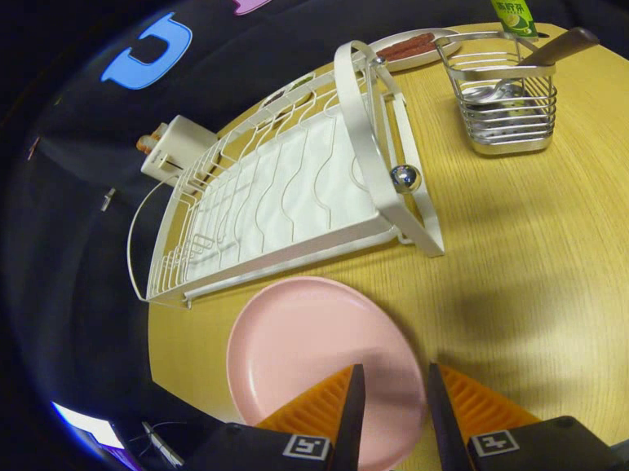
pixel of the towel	not found
the plate at [307, 352] depth (cm)	20.2
the point at [304, 323] or the point at [206, 282] in front	point at [304, 323]
